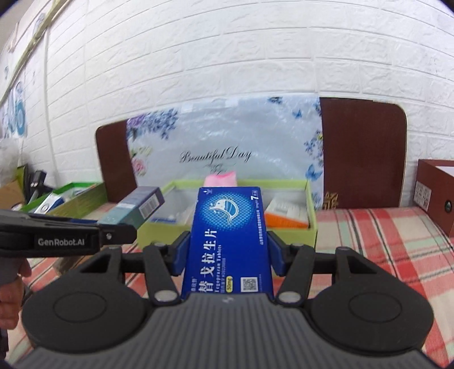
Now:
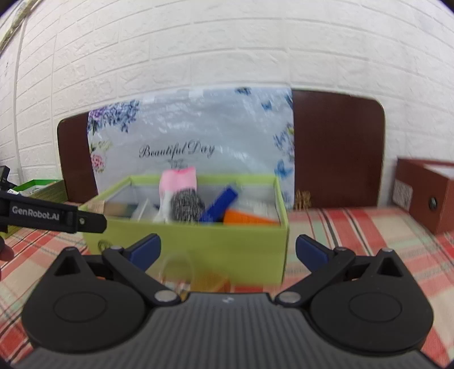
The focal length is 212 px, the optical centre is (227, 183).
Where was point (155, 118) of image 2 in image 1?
[193, 126]
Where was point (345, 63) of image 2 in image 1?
[368, 69]
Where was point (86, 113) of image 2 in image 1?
[125, 121]
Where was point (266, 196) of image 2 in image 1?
[298, 199]
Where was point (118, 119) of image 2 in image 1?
[158, 127]
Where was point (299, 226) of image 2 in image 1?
[327, 226]
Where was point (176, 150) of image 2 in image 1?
[215, 156]
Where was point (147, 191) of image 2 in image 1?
[191, 194]
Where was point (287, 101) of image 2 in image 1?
[316, 109]
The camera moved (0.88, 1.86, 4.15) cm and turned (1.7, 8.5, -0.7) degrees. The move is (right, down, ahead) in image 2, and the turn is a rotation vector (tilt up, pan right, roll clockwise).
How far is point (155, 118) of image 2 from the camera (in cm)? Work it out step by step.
In image 1: (193, 126)
Lens distortion: too large to triangulate
Depth by eye ≈ 41.0 cm
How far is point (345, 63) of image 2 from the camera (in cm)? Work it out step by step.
In image 1: (368, 69)
Lens distortion: too large to triangulate
Depth by eye ≈ 34.0 cm
